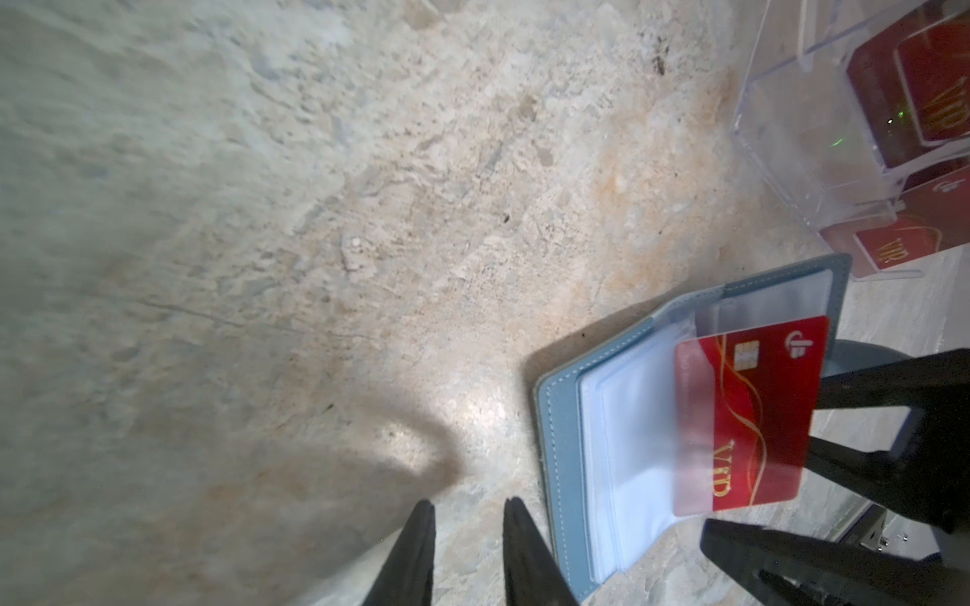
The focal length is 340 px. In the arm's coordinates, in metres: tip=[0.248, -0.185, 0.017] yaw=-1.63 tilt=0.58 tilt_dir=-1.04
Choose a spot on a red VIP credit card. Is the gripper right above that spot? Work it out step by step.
Red VIP credit card: at (749, 375)
Going straight down, the gripper lands at: (446, 495)
Gap right in the picture ≈ 0.116 m
Gap up in the picture ≈ 0.026 m
Picture right, in the arm's axes = (cos(yaw), sin(yaw)) = (cos(-1.63), sin(-1.63)) = (-0.059, -0.998)
Picture up, in the arm's axes = (-sin(yaw), cos(yaw)) = (0.998, -0.059)
Move = gap right * picture right + gap up * picture up = 0.116 * (-0.059, -0.998) + 0.026 * (0.998, -0.059) = (0.019, -0.117) m
Goal = tip + move = (0.248, -0.185) + (0.019, -0.117) = (0.267, -0.302) m
Distance to move = sqrt(0.019^2 + (-0.117)^2) = 0.119 m
Lined up (within 0.02 m)? 0.119 >= 0.02, so no
